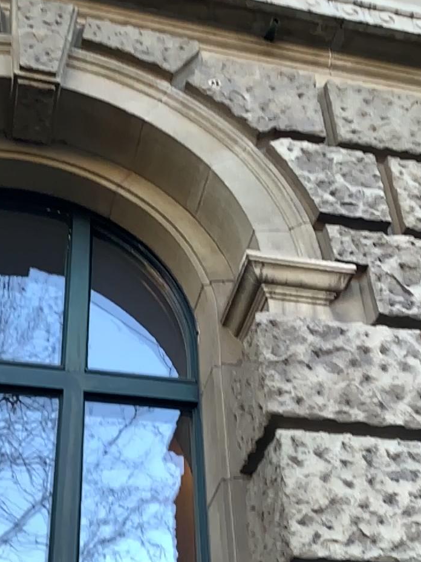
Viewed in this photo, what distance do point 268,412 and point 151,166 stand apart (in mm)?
1487

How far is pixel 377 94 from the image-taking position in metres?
4.62

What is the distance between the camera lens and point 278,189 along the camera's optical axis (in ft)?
13.3

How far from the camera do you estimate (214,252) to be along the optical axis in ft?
13.4

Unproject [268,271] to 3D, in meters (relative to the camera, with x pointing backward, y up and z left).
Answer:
(-3.62, 0.04, -0.22)

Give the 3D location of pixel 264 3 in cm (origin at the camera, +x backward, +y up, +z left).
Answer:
(-473, 135, -27)

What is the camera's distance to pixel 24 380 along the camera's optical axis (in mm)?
3775

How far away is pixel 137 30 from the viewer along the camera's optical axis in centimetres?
455

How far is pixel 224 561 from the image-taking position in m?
3.32

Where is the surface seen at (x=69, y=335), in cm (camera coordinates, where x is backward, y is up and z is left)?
(-395, -22, 57)

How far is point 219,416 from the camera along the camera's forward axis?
367 centimetres

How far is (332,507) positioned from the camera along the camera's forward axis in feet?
9.73

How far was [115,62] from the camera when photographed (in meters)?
4.36
